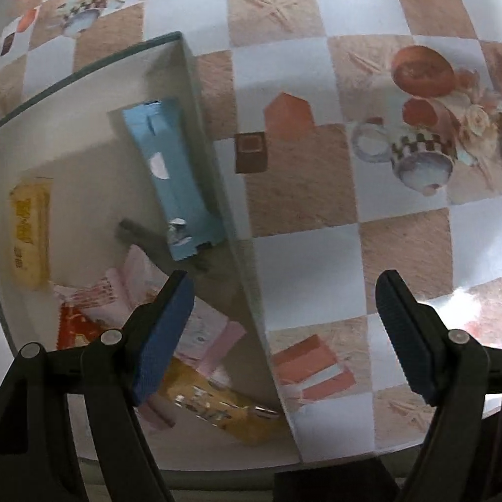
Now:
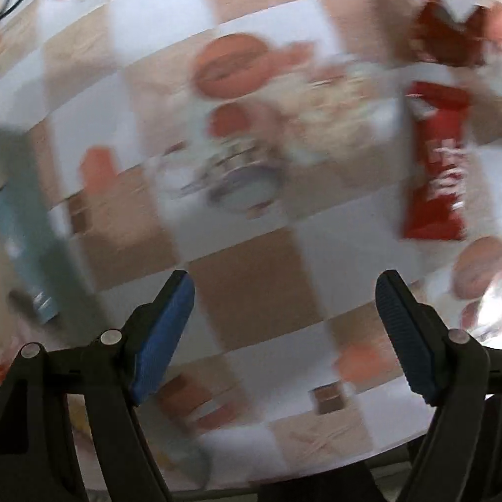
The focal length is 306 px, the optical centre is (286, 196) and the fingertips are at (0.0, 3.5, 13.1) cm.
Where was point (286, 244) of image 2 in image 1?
[444, 222]
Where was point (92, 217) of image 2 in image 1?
[269, 160]
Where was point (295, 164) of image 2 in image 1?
[459, 161]
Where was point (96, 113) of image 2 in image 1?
[296, 66]
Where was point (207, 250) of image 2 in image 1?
[382, 215]
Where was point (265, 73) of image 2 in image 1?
[447, 86]
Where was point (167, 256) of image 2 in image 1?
[348, 212]
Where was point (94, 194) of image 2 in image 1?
[280, 139]
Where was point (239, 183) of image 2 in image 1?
[421, 164]
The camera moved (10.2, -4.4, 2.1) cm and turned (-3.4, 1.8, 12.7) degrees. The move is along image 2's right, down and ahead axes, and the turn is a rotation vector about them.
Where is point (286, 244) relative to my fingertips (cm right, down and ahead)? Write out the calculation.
In image 1: (444, 222)
Lens distortion: too large to triangulate
Depth by eye ≈ 17.4 cm
Right of the camera = (x - centre x) × depth / focal length = (286 - 286) × 17.4 / 306 = 0.0 cm
Down from the camera = (y - centre y) × depth / focal length = (244 - 196) × 17.4 / 306 = 2.7 cm
Offset = (right, down, depth) - fingertips = (0.0, 2.7, 17.4) - (0.0, 3.5, 13.1) = (0.0, -0.8, 4.3) cm
Is that point where the fingertips would close? no
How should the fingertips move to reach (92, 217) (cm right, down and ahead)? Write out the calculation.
In image 1: (269, 160)
Lens distortion: too large to triangulate
Depth by eye ≈ 16.5 cm
Right of the camera ≈ -12.3 cm
Down from the camera ≈ 1.3 cm
Offset = (right, down, depth) - fingertips = (-12.3, 1.3, 16.5) - (0.0, 3.5, 13.1) = (-12.3, -2.2, 3.4) cm
Is that point where the fingertips would close? no
